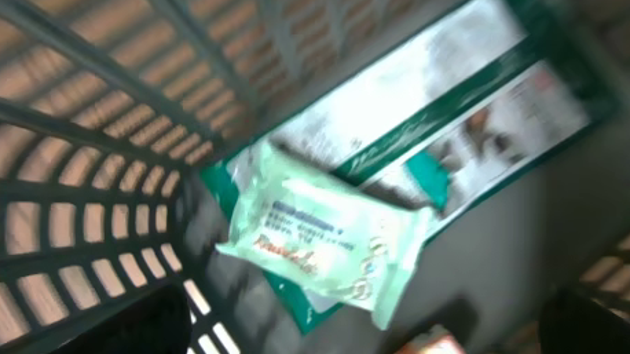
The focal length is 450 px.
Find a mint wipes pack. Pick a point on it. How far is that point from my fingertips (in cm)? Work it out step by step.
Where the fingertips would meet: pixel (358, 308), depth ≈ 9.5 cm
Mint wipes pack: pixel (318, 233), depth ≈ 29.8 cm
Forward = object depth - fingertip depth = 29.8 - 9.5 = 20.3 cm
Right of the fingertips ≈ -2.9 cm
Down from the fingertips ≈ 2.1 cm
Straight-line distance = √(forward² + right² + down²) = √(20.3² + (-2.9)² + 2.1²) = 20.6 cm
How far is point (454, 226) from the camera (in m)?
0.332
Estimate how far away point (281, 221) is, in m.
0.298
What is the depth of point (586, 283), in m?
0.310
